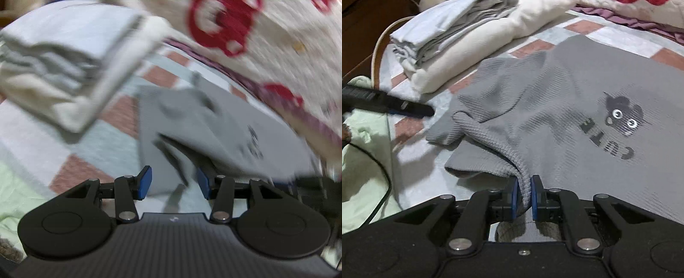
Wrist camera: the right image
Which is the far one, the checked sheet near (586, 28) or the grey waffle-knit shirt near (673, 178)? The checked sheet lies farther out.
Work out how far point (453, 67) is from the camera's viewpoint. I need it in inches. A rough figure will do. 14 in.
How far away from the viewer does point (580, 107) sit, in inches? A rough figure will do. Maybe 8 in.
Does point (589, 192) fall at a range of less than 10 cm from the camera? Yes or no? no
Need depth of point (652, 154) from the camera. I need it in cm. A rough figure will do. 16 cm or so.
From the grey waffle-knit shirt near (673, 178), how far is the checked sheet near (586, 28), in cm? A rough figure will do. About 35 cm, straight-line.
